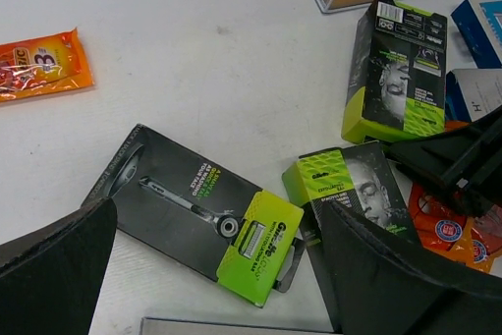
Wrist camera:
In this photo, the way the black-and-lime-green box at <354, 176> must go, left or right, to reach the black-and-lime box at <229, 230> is left.
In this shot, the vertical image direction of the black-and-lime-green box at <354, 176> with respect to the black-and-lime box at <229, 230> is up.
